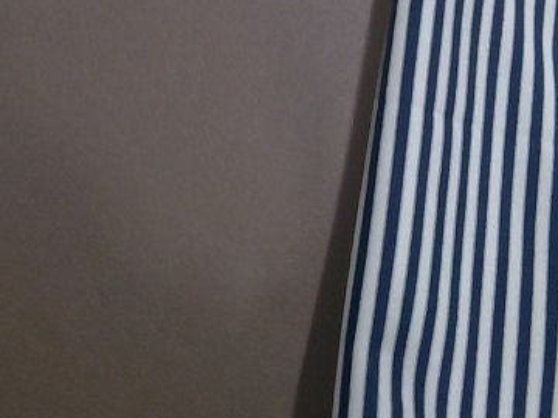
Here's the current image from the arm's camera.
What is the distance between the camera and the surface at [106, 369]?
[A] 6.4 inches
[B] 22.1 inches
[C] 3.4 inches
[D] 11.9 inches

[A] 6.4 inches

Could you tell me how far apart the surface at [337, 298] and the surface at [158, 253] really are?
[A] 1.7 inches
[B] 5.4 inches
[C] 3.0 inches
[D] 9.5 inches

[A] 1.7 inches

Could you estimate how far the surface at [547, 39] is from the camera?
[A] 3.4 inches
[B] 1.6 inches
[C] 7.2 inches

[C] 7.2 inches

